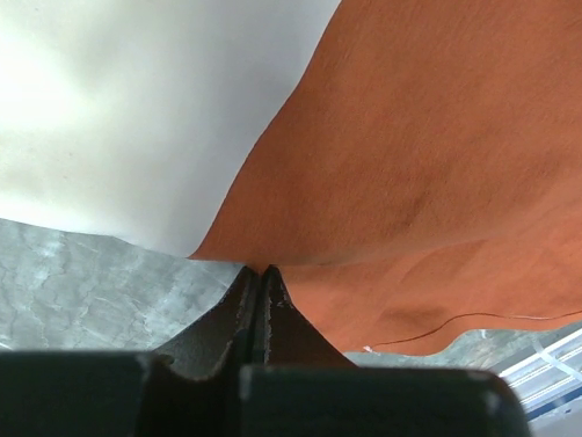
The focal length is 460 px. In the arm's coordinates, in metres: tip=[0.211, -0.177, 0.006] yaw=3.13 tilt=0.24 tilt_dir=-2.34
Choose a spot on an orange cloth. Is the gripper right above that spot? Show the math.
Orange cloth: pixel (448, 182)
Going straight down, the gripper lands at: (262, 274)
Gap right in the image ≈ 0.053 m
Gap up in the image ≈ 0.036 m
Image right, in the arm's axes = (cos(yaw), sin(yaw)) = (cos(3.13), sin(3.13)) = (-1.000, 0.012)
Image up, in the arm's axes = (-sin(yaw), cos(yaw)) = (-0.012, -1.000)
Move = gap right · image right + gap up · image up = 0.053 · (-1.000, 0.012) + 0.036 · (-0.012, -1.000) = (-0.053, -0.035) m
Goal = tip + move = (0.211, -0.177) + (-0.053, -0.035) = (0.158, -0.212) m
Distance to move = √((-0.053)² + (-0.035)²) = 0.064 m
Lined up (within 0.02 m)? 0.064 ≥ 0.02, so no
